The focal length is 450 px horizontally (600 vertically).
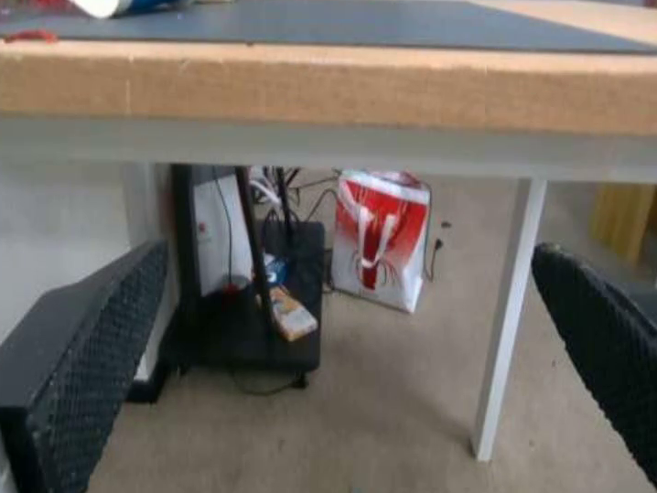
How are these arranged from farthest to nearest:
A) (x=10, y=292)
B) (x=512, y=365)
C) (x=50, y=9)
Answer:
(x=512, y=365)
(x=10, y=292)
(x=50, y=9)

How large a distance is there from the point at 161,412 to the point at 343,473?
0.451m

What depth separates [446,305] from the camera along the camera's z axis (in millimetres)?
1462

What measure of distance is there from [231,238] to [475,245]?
1.049 m

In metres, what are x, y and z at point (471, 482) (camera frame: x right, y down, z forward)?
(0.303, 0.377, 0.957)

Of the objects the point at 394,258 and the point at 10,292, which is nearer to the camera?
the point at 10,292

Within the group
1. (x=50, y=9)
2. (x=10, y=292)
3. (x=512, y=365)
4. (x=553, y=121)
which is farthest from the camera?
(x=512, y=365)

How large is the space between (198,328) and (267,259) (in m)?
0.336

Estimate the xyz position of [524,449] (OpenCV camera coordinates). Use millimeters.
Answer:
(442, 345, 1021)

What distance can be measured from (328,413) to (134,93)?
38.57 inches

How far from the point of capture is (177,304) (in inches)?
48.73

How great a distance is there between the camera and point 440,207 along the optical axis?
2.068 metres

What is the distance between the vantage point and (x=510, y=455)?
1011mm

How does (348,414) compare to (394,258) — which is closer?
(348,414)

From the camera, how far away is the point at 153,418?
40.90 inches

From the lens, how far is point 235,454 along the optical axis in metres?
0.981

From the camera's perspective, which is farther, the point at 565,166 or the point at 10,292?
the point at 10,292

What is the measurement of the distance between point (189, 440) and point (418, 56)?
974 mm

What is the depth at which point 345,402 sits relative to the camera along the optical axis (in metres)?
1.114

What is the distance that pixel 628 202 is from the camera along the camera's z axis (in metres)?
1.744

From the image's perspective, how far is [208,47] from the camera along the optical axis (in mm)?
186

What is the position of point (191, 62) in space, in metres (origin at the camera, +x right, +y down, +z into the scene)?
(-0.054, -0.054, 0.169)

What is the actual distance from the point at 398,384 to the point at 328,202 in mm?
966
